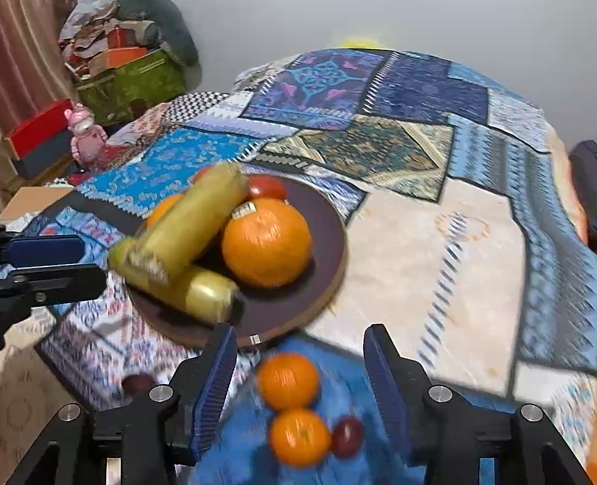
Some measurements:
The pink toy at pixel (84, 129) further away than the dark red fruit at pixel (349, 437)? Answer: yes
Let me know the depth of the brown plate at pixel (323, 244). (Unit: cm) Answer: Around 26.8 centimeters.
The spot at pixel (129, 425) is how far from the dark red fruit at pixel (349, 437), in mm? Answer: Straight line: 137 millimeters.
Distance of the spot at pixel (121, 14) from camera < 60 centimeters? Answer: no
